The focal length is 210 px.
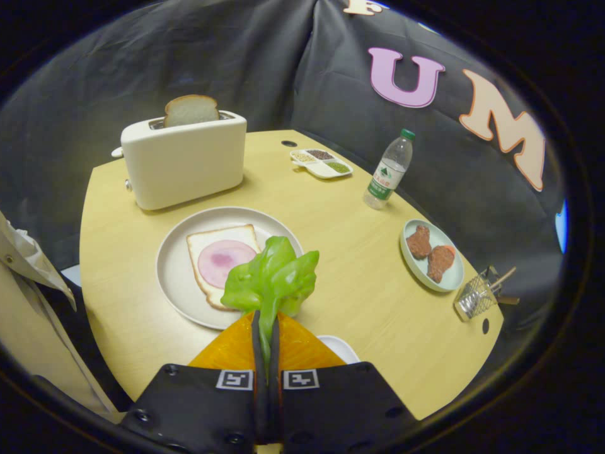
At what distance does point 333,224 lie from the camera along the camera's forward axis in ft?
1.320

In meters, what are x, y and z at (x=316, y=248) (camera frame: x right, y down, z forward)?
(0.025, 0.041, 0.348)

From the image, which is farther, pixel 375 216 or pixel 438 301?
pixel 375 216

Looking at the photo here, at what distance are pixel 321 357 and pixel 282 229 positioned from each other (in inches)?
9.63

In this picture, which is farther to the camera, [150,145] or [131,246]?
[131,246]

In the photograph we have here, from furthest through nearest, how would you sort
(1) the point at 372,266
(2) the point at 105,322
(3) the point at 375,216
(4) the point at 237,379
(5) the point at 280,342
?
(3) the point at 375,216
(1) the point at 372,266
(2) the point at 105,322
(5) the point at 280,342
(4) the point at 237,379

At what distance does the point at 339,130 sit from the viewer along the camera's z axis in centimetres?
72.1

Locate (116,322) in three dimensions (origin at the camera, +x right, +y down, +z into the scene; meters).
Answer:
(-0.242, 0.147, 0.159)

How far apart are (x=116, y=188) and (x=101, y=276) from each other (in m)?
0.256

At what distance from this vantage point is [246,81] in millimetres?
613

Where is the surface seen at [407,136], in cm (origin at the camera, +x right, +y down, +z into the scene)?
(22.5, -21.2, 34.9)

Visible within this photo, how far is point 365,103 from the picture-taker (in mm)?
586

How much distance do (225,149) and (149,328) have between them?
0.335 m

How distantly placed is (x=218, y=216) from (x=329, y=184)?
304 millimetres

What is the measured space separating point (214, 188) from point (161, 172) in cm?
11.6

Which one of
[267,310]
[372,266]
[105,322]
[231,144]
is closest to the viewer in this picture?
[267,310]

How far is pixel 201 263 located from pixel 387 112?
0.726 m

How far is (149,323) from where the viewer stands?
18.0 cm

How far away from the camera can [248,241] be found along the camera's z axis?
0.946 ft

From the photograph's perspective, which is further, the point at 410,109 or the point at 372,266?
the point at 410,109

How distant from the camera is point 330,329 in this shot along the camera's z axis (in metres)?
0.252

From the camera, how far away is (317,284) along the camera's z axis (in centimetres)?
29.9

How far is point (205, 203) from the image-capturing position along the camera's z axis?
35.5 cm
